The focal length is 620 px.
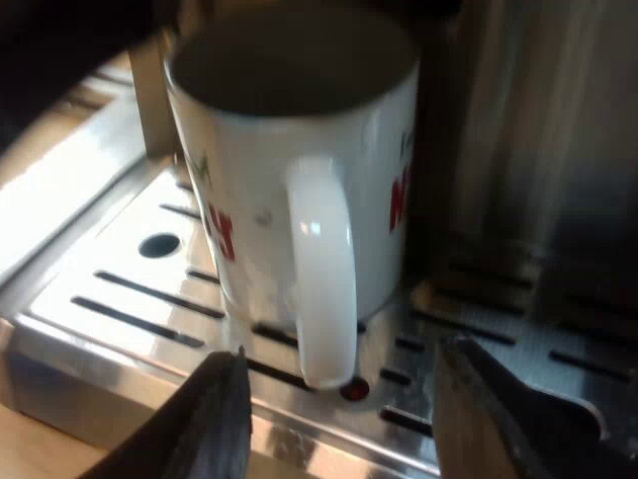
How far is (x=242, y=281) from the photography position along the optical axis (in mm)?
233

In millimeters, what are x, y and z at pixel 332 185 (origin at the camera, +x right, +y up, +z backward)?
(4, 15, -169)

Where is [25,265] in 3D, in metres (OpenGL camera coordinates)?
(-0.128, -0.012, -0.274)

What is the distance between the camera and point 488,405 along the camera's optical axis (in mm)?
89

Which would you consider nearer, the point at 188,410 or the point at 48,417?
the point at 188,410

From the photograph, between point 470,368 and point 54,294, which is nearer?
point 470,368

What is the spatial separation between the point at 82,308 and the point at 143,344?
3.4 cm

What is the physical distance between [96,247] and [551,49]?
200 mm

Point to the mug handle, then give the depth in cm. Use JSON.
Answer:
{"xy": [325, 269], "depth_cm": 15.9}

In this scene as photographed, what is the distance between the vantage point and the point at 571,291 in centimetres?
24.3

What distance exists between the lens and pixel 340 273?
0.160 meters

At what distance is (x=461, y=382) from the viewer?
102 millimetres

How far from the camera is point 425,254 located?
262 millimetres

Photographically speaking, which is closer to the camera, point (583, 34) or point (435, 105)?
point (583, 34)

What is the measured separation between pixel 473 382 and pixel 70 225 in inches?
9.53

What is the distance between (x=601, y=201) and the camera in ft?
0.766

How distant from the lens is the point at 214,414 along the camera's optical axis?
0.099 meters

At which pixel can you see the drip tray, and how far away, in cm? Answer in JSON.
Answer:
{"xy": [107, 305], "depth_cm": 25.1}
